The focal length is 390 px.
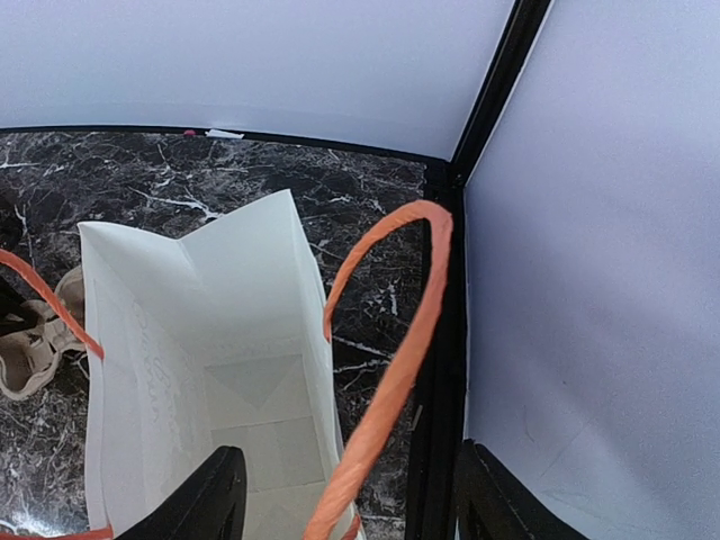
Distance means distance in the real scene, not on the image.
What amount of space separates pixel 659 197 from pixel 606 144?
0.250ft

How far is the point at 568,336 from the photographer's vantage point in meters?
0.264

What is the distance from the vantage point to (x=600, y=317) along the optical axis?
0.753ft

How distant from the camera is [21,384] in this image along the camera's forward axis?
31.9 cm

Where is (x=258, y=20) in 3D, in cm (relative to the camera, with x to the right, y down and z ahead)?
(-11.5, -31.5, 40.8)

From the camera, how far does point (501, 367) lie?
1.210 ft

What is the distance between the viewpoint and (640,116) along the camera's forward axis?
19.8cm

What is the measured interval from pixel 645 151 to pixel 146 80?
62.7 cm

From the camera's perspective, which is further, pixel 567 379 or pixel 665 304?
pixel 567 379

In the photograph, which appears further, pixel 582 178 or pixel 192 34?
pixel 192 34

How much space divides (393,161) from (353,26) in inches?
8.08

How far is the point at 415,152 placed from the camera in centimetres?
57.8

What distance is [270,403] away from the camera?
0.374 meters

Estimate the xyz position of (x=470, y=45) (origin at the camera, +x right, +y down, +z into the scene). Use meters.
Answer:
(0.150, -0.279, 0.407)

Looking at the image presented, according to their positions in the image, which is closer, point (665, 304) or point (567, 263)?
point (665, 304)

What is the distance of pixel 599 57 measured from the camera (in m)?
0.243

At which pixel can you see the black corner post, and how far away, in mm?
(444, 371), 423 mm

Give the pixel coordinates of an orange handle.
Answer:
[394,371]

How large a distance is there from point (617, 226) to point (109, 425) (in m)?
0.316

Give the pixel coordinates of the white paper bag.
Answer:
[204, 383]
